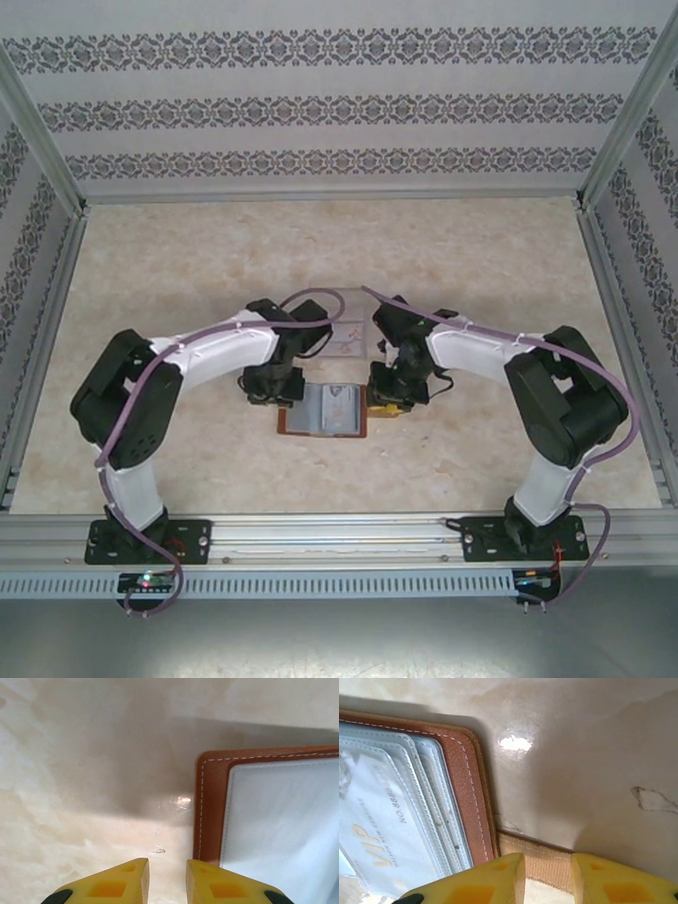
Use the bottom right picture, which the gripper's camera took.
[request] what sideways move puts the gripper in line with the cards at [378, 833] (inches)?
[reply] 2.7 in left
